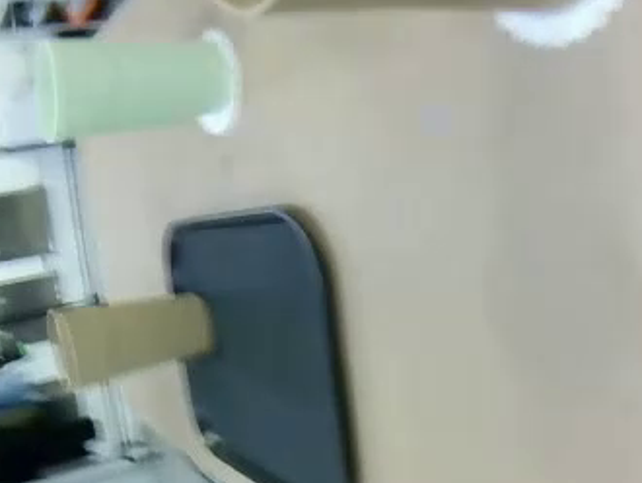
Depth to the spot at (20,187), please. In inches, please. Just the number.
158.7
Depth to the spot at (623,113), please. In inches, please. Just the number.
11.5
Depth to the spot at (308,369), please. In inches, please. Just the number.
22.2
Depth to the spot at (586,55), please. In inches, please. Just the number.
11.9
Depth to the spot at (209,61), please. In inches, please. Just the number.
23.5
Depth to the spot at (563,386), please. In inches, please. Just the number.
13.4
